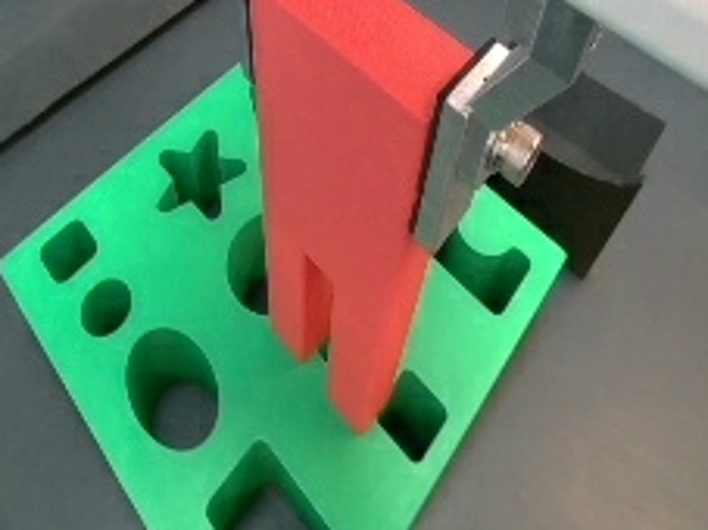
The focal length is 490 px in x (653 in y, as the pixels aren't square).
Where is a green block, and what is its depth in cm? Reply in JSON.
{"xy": [145, 285], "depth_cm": 26.2}
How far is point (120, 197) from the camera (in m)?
0.290
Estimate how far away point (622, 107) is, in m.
0.355
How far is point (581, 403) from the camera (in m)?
0.284
